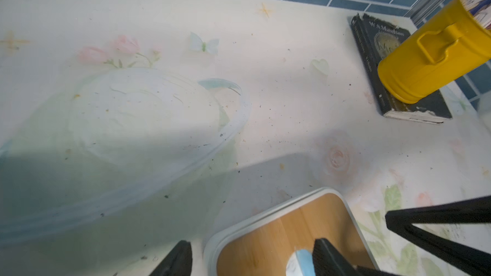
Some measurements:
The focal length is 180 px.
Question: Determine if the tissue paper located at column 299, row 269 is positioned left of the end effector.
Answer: no

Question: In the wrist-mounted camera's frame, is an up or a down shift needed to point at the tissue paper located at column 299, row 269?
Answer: down

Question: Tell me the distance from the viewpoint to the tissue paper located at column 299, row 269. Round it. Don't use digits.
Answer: thirteen centimetres

